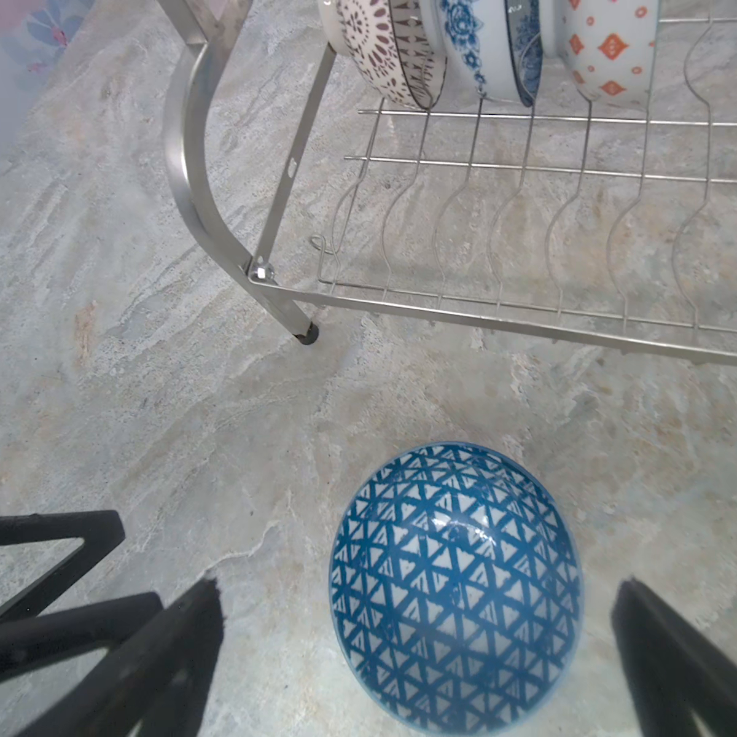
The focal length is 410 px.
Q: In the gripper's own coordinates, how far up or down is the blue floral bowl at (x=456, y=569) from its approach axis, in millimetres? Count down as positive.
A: 63
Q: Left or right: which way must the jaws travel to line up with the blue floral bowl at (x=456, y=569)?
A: right
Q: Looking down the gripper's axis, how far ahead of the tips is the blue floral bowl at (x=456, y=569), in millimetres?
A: 60
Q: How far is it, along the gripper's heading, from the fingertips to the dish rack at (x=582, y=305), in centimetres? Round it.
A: 21
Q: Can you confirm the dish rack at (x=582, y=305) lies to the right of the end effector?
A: yes
